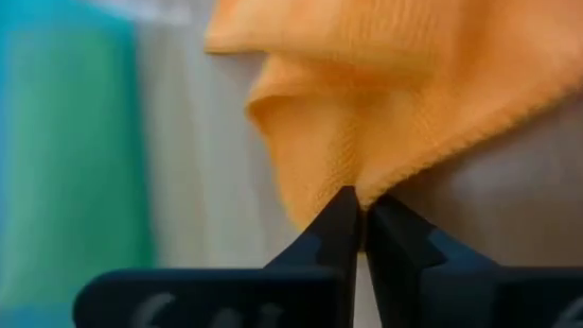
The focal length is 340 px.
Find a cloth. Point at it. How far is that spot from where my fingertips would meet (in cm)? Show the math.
Where the fingertips would meet: at (357, 200), depth ≈ 11.0 cm
Cloth: at (73, 234), depth ≈ 17.1 cm
Forward = object depth - fingertip depth = 17.1 - 11.0 = 6.1 cm
Right of the fingertips ≈ -13.7 cm
Down from the fingertips ≈ 2.8 cm
Total distance = sqrt(forward^2 + right^2 + down^2) = sqrt(6.1^2 + (-13.7)^2 + 2.8^2) = 15.3 cm
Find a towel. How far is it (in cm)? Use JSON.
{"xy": [426, 40], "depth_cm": 9.0}
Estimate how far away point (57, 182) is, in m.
0.17
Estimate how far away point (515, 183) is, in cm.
7.7
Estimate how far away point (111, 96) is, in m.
0.19
